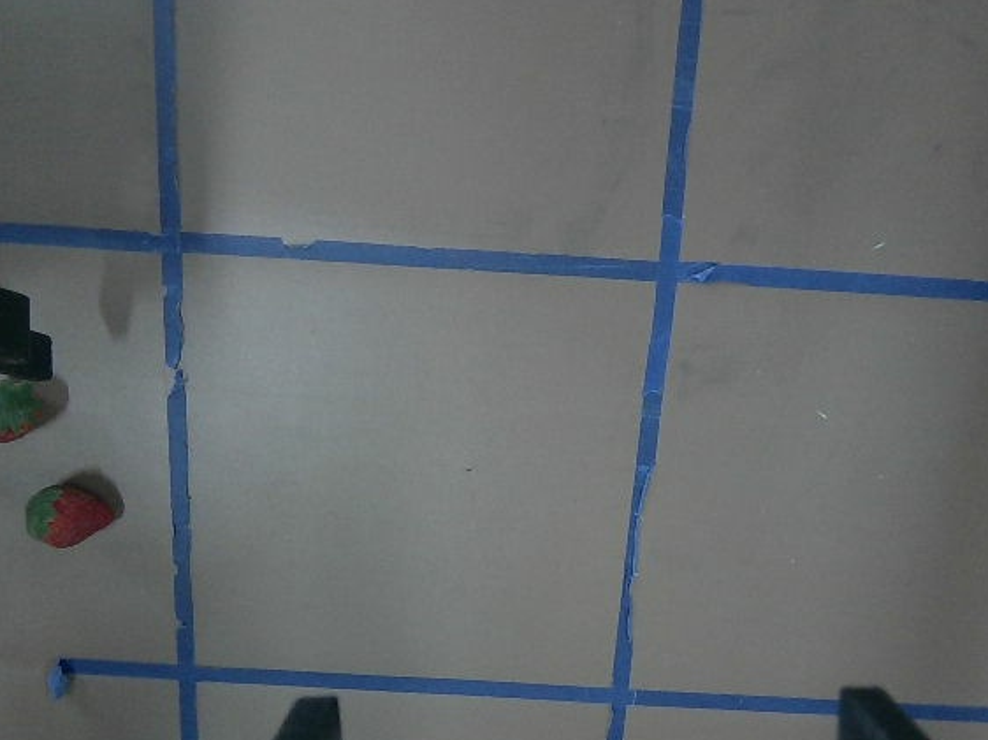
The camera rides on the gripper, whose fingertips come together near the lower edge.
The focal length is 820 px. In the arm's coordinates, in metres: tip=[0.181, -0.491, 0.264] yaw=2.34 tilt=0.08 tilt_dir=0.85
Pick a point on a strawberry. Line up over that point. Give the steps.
Strawberry: at (65, 515)
Spot straight below the gripper: (548, 435)
Gap right in the picture ≈ -0.239 m
Gap up in the picture ≈ -0.029 m
Picture right, in the arm's axes = (cos(yaw), sin(yaw)) = (cos(2.34), sin(2.34)) = (-0.696, 0.718)
Picture up, in the arm's axes = (-sin(yaw), cos(yaw)) = (-0.718, -0.696)
Move = gap right * picture right + gap up * picture up = -0.239 * (-0.696, 0.718) + (-0.029) * (-0.718, -0.696) = (0.187, -0.151) m
Target = tip + move = (0.181, -0.491) + (0.187, -0.151) = (0.368, -0.642) m
Length of the move = sqrt(0.187^2 + (-0.151)^2) = 0.240 m
Lined up to begin with (within 0.02 m)? 0.240 >= 0.02, so no
